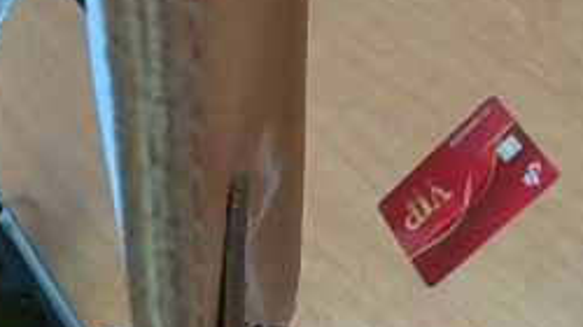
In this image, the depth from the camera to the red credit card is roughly 440 millimetres.
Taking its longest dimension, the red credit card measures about 84 millimetres.
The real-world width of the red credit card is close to 50 millimetres.
